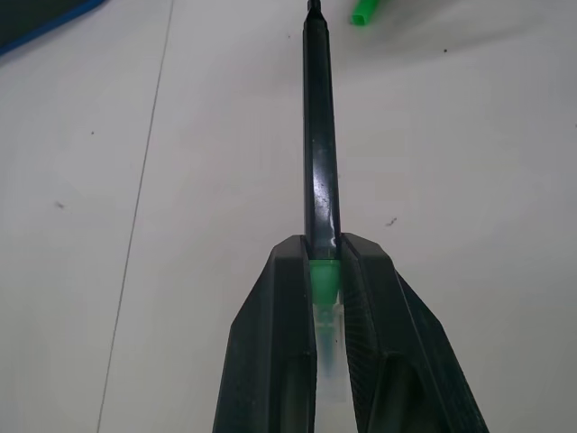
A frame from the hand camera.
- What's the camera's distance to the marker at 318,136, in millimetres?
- 102 mm, roughly.
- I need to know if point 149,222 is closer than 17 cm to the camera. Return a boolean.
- false
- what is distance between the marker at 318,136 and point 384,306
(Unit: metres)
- About 0.054 m.
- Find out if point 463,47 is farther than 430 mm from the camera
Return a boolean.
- false
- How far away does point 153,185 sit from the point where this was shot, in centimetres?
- 26.4 cm or so.
